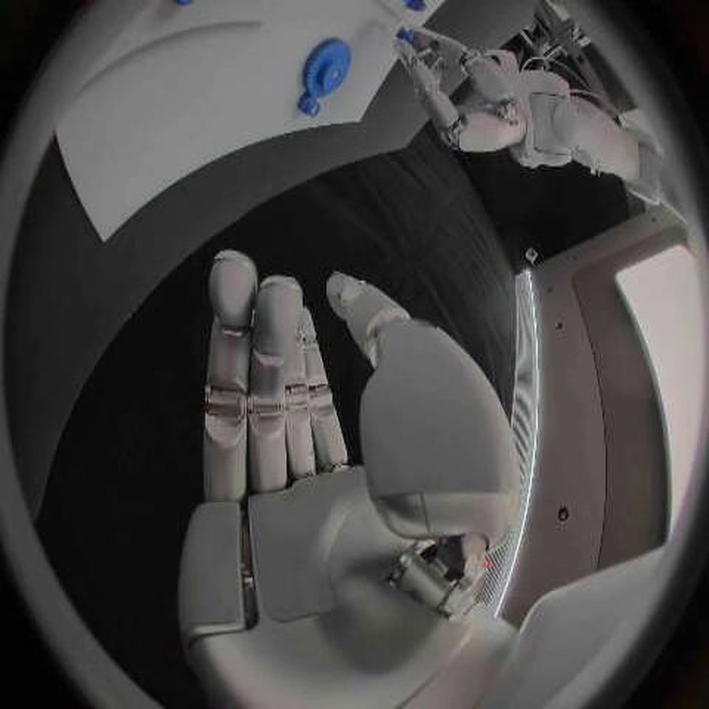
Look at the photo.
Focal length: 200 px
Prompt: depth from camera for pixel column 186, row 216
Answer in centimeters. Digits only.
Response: 15.5

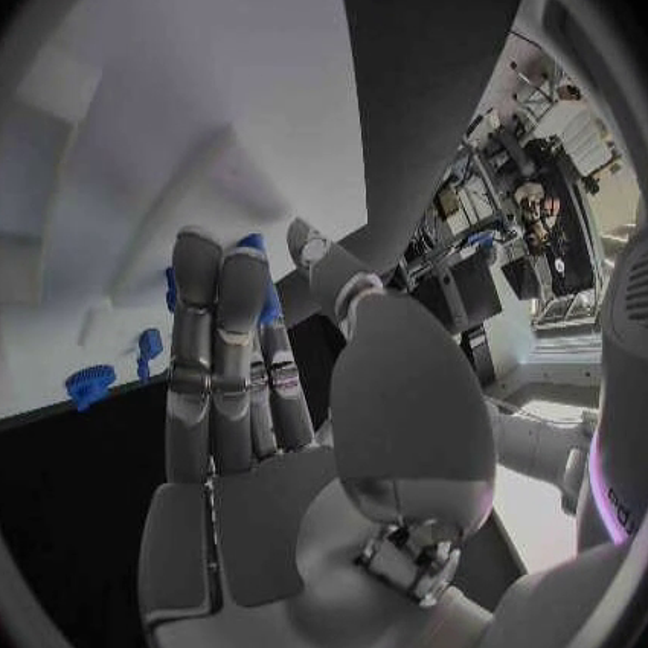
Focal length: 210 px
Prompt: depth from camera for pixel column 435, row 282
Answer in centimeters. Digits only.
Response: 104.9

